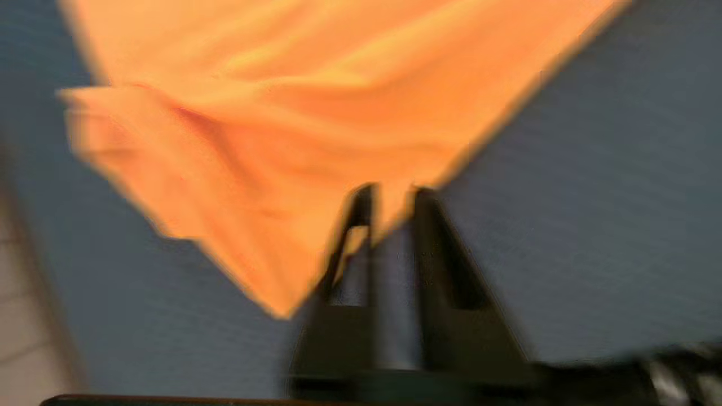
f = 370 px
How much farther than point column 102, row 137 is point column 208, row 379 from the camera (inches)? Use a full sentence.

Relative to the camera, point column 208, row 379 is deeper than point column 102, row 137 by 1.9 in.

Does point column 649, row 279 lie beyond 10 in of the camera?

No.

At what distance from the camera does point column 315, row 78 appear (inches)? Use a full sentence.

Looking through the camera, point column 315, row 78 is about 5.6 in away.

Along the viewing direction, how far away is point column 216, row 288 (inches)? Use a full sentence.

The distance from the camera to point column 216, row 288 is 7.1 in.

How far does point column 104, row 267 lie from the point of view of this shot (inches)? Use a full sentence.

By my estimate, point column 104, row 267 is 7.1 in from the camera.

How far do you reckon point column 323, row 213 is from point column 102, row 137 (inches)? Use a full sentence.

distance from point column 323, row 213 to point column 102, row 137 is roughly 3.8 in

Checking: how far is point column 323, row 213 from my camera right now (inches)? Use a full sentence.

Point column 323, row 213 lies at roughly 6.3 in from the camera.

